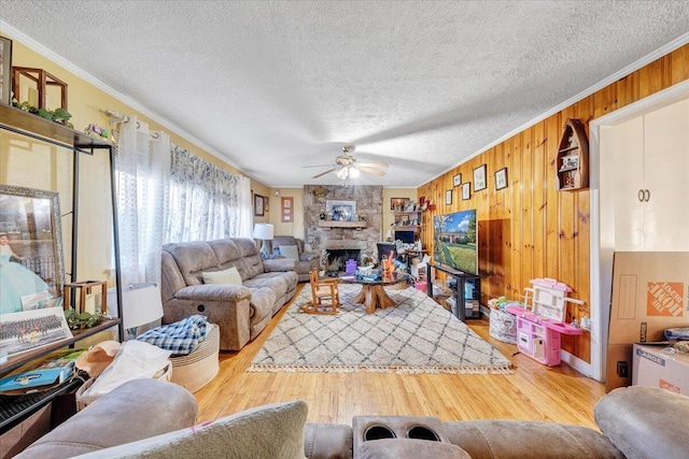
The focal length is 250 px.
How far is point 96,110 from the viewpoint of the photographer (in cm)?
199

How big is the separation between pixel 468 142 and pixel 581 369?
264 centimetres

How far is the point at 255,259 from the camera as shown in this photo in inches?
175

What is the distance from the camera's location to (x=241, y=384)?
2.00m

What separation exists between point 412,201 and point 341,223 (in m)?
1.93

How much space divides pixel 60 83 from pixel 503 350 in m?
4.03

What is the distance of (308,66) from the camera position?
5.67 feet

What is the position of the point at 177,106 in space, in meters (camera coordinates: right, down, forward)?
(-1.55, -1.14, 2.36)

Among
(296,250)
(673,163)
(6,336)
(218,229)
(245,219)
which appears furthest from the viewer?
(296,250)

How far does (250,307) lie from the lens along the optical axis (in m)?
2.71

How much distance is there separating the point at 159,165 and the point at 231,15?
1.78 m

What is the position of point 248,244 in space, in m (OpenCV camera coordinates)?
(-1.66, 0.26, 4.40)

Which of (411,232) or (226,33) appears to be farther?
(411,232)

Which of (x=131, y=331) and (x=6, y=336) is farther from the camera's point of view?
(x=131, y=331)

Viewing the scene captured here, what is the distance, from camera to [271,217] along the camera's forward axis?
655 centimetres

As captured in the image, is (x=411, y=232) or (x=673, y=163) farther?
(x=411, y=232)

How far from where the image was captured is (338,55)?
1628 mm

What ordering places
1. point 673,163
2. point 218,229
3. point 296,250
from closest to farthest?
point 673,163
point 218,229
point 296,250

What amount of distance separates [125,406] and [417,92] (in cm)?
243

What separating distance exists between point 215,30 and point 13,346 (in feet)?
6.27

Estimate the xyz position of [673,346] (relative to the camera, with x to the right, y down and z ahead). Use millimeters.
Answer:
(2162, 771, 1674)

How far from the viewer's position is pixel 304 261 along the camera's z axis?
5.39m

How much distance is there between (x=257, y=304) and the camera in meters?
2.75
